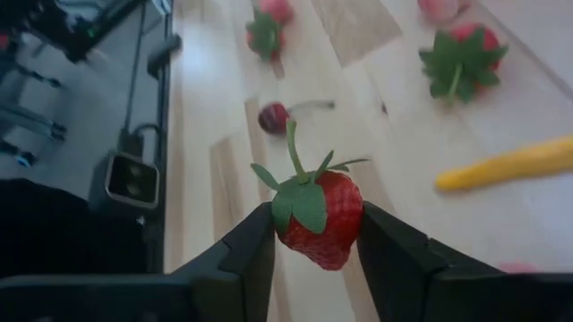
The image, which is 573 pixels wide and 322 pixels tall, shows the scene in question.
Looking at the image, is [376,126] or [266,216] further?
[376,126]

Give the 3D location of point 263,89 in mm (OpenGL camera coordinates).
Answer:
(-21, 63, -251)

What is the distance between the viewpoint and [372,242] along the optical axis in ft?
0.28

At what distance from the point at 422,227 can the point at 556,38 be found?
0.12 meters

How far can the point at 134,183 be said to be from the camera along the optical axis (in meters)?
0.24

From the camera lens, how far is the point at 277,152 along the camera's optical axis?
21.4 cm

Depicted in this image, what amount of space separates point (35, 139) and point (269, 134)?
3.97 m

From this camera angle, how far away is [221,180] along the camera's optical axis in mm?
233

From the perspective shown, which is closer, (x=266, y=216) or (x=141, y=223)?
(x=266, y=216)

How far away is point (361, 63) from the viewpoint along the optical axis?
207 millimetres

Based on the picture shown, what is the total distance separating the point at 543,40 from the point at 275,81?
0.17 meters

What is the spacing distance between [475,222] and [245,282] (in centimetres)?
12.1

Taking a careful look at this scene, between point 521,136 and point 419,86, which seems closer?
point 521,136

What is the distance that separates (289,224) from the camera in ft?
0.30

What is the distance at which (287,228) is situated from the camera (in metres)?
0.09

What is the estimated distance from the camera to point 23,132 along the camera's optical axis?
303.1 cm

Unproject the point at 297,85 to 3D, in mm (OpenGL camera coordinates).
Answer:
(8, 61, -231)
